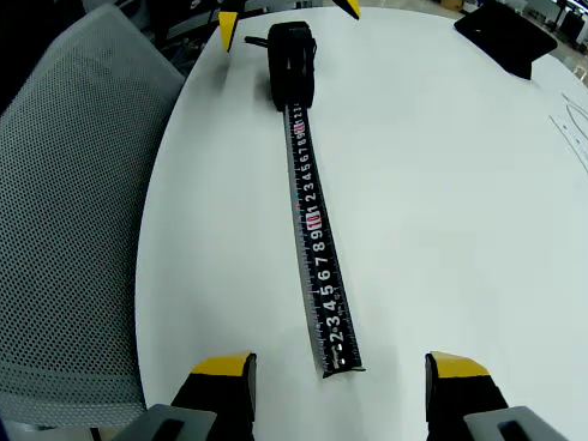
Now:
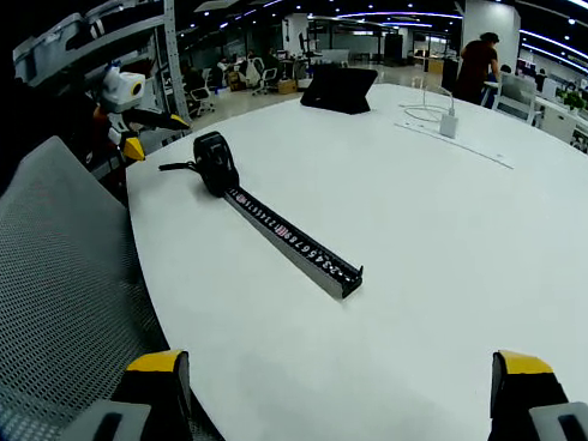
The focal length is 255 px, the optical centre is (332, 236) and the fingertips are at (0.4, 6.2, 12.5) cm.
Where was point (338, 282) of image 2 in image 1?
[327, 359]
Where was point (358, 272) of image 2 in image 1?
[359, 364]
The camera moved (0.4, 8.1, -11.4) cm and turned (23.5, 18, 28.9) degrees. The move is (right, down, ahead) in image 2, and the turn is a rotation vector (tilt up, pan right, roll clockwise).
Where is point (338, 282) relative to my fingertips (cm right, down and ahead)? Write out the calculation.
Match in image 1: (327, 359)
Lens distortion: small
Without the rotation = (327, 359) rotated by (-23.5, -18, -28.9) degrees = (349, 535)
Parallax in y = 535 - 282 = 253 px
Pixels from centre = 535 - 236 = 299 px
Depth = (focal length × move down - pixels from centre × move ahead) / parallax = (255 × 8.1 - 299 × (-11.4)) / 253 = (2065.5 - (-3408.6)) / 253 = 5474.1 / 253 = 21.6 cm
Right of the camera = (x - centre x) × depth / focal length = (338 - 332) × 21.6 / 255 = 0.5 cm
Down from the camera = (y - centre y) × depth / focal length = (282 - 236) × 21.6 / 255 = 3.9 cm
Offset = (right, down, depth) - fingertips = (0.5, 3.9, 21.6) - (0.4, 6.2, 12.5) = (0.1, -2.3, 9.1) cm
Would the fingertips close on that exact spot? no
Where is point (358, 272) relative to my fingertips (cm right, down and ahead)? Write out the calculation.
Match in image 1: (359, 364)
Lens distortion: large, but it mostly cancels out here
Without the rotation = (359, 364) rotated by (-23.5, -18, -28.9) degrees = (386, 507)
Parallax in y = 507 - 272 = 235 px
Pixels from centre = 507 - 236 = 271 px
Depth = (focal length × move down - pixels from centre × move ahead) / parallax = (255 × 8.1 - 271 × (-11.4)) / 235 = (2065.5 - (-3089.4)) / 235 = 5154.9 / 235 = 21.9 cm
Right of the camera = (x - centre x) × depth / focal length = (358 - 332) × 21.9 / 255 = 2.2 cm
Down from the camera = (y - centre y) × depth / focal length = (272 - 236) × 21.9 / 255 = 3.1 cm
Offset = (right, down, depth) - fingertips = (2.2, 3.1, 21.9) - (0.4, 6.2, 12.5) = (1.8, -3.1, 9.4) cm
Would the fingertips close on that exact spot? no
